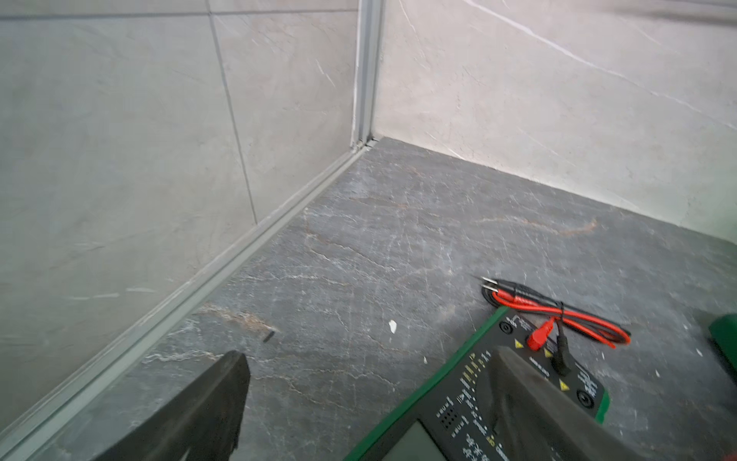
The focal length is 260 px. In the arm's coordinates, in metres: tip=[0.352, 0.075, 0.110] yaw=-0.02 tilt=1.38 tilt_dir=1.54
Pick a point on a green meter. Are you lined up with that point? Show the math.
Green meter: at (451, 398)
Going straight down, the gripper lands at: (352, 448)
Offset right in the image ≈ 0.059 m
Offset up in the image ≈ 0.017 m
Image right, in the arm's axes = (cos(yaw), sin(yaw)) = (cos(-0.02), sin(-0.02)) = (1.000, -0.020)
Image up, in the arm's axes = (-sin(yaw), cos(yaw)) = (0.020, 1.000)
Move = offset right * image right + offset up * image up = 0.059 * (1.000, -0.020) + 0.017 * (0.020, 1.000) = (0.059, 0.016) m
New position = tip + move = (0.352, 0.075) + (0.059, 0.016) = (0.411, 0.091) m
Length of the move = sqrt(0.059^2 + 0.016^2) = 0.061 m
Lined up (within 0.02 m)? 0.061 >= 0.02, so no
